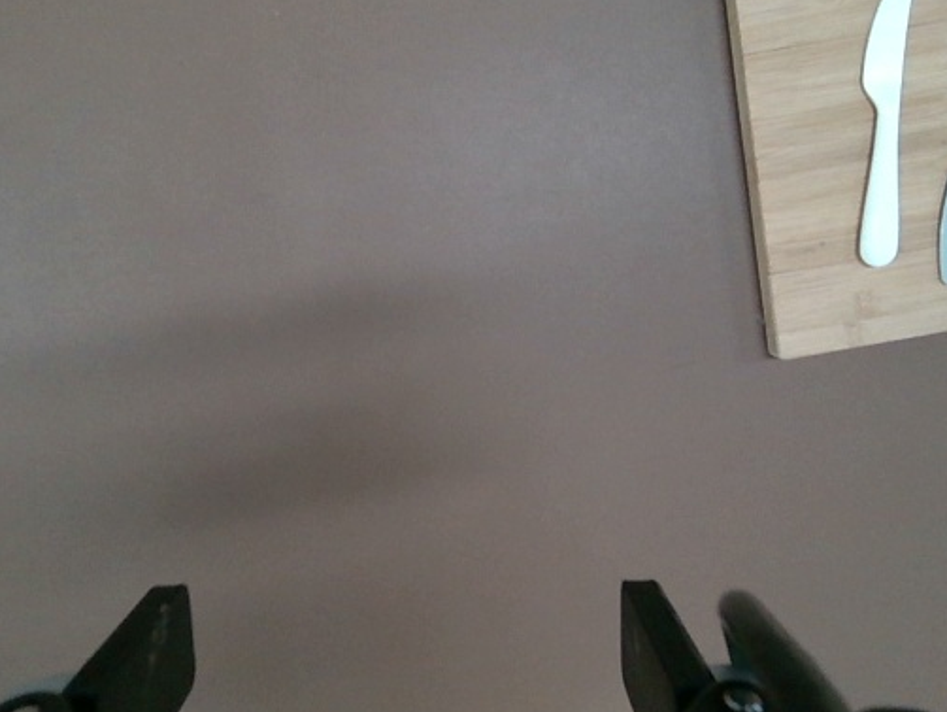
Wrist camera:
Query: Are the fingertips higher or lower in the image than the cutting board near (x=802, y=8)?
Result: In the image, the fingertips appear lower than the cutting board near (x=802, y=8).
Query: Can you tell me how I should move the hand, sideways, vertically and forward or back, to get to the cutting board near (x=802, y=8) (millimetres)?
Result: The move is 218 mm to the right, 215 mm up and 285 mm forward.
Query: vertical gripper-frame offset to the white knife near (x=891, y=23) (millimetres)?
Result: Target offset 207 mm up.
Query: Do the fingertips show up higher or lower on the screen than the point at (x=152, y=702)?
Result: The fingertips are higher in the photo.
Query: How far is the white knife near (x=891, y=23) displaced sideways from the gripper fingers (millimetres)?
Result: Just about 271 mm to the right.
